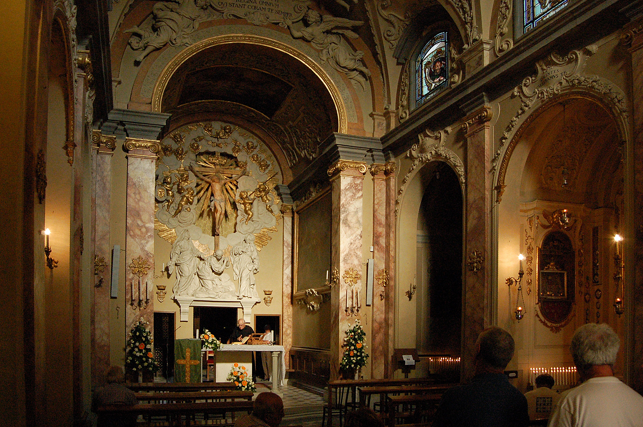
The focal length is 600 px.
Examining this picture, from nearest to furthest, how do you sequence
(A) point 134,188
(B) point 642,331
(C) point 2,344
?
1. (C) point 2,344
2. (B) point 642,331
3. (A) point 134,188

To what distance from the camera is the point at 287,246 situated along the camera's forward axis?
1967 centimetres

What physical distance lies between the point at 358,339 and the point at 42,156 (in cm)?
978

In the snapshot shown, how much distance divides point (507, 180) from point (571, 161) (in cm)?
172

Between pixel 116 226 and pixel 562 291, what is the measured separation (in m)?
9.12

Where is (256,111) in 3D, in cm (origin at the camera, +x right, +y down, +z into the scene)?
(-211, -335, 1960)

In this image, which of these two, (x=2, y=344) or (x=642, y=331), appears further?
(x=642, y=331)

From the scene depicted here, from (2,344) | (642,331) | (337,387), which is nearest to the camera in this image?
(2,344)

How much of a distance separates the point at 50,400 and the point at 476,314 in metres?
6.90

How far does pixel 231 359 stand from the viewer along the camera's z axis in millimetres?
13904

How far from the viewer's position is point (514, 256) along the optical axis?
10.3 m

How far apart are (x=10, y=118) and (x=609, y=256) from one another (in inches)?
407

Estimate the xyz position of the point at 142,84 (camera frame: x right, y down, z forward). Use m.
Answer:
(-4.11, -2.96, 13.71)

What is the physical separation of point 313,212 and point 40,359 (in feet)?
43.4

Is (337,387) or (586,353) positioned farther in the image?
(337,387)

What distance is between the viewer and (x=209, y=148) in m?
19.6

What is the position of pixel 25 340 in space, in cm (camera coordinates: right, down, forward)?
(-211, 91, 427)

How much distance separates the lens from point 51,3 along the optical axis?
509 centimetres

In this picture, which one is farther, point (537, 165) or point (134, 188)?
point (134, 188)

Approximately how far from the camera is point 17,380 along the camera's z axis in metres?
4.03

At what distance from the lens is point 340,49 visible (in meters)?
15.2

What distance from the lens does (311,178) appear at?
17327 millimetres

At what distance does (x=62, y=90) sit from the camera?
678 cm
